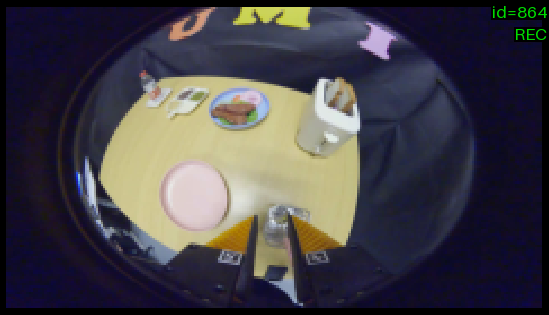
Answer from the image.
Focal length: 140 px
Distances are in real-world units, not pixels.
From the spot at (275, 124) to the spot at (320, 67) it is 0.396 m.
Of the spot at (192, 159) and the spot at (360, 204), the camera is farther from the spot at (360, 204).
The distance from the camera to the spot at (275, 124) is 0.419 m.
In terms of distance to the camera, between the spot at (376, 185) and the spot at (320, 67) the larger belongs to the spot at (376, 185).
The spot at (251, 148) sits 0.376 m from the camera.
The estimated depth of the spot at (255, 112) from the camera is 0.409 m.
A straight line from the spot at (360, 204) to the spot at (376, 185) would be 0.202 m long.
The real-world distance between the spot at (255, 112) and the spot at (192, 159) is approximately 0.254 m.
